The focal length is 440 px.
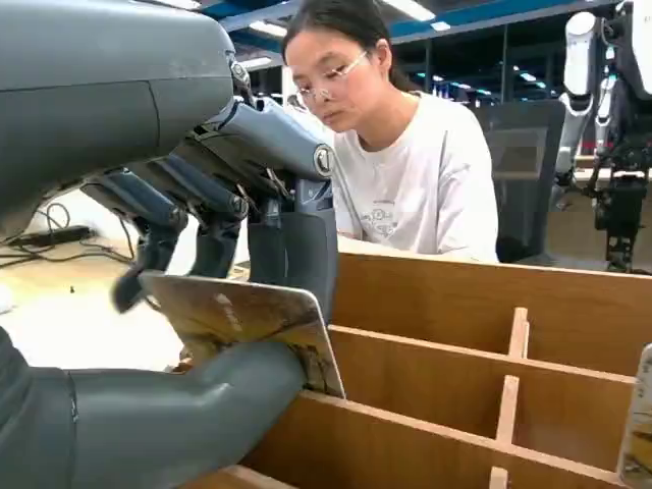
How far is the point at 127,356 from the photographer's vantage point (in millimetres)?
368

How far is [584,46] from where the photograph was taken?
156.2 centimetres

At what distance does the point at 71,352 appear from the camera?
37.4cm

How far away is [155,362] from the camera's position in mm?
360

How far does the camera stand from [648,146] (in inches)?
61.88

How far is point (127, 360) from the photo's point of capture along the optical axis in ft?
1.186

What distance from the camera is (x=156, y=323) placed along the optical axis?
0.446 meters

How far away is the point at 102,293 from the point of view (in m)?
0.550

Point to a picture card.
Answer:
(241,318)
